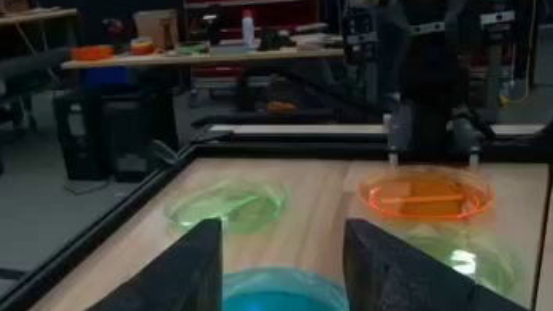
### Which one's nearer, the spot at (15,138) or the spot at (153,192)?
The spot at (153,192)

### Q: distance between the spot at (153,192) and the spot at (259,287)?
0.293 m

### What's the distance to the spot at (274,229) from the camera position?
0.587 m

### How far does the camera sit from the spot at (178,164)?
0.796 m

